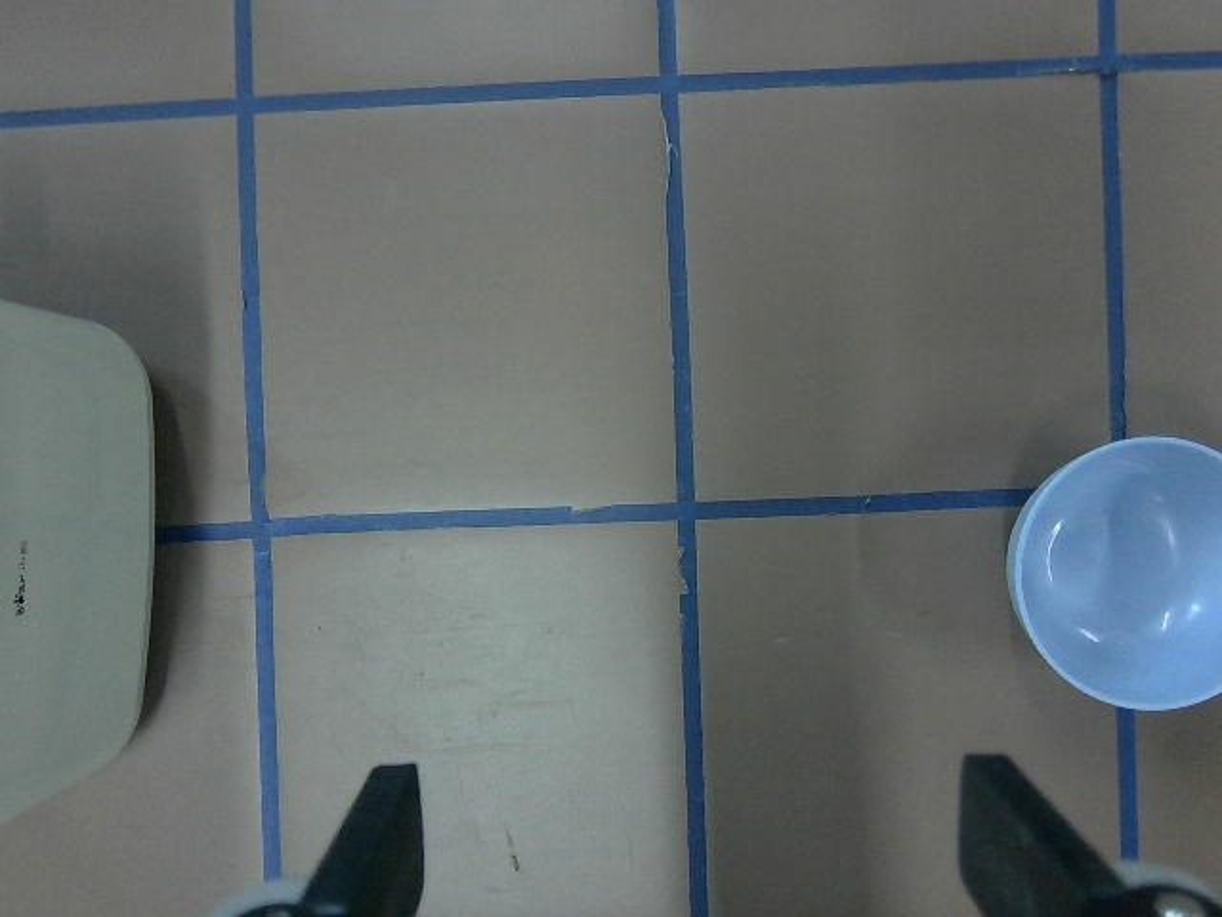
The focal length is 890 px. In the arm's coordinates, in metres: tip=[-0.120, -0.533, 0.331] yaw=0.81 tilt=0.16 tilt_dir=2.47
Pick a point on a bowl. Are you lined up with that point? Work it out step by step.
Bowl: pixel (1114, 564)
Going straight down, the gripper lands at: (653, 589)
Error right in the picture ≈ 0.253 m
Error up in the picture ≈ 0.011 m
Picture right, in the arm's axes = (cos(yaw), sin(yaw)) = (cos(0.81), sin(0.81)) = (0.689, 0.724)
Picture up, in the arm's axes = (-sin(yaw), cos(yaw)) = (-0.724, 0.689)
Move = error right × picture right + error up × picture up = 0.253 × (0.689, 0.724) + 0.011 × (-0.724, 0.689) = (0.166, 0.191) m
New position = tip + move = (-0.120, -0.533) + (0.166, 0.191) = (0.046, -0.342) m
Distance to move = √(0.166² + 0.191²) = 0.253 m
Lined up (within 0.02 m)? 0.253 ≥ 0.02, so no
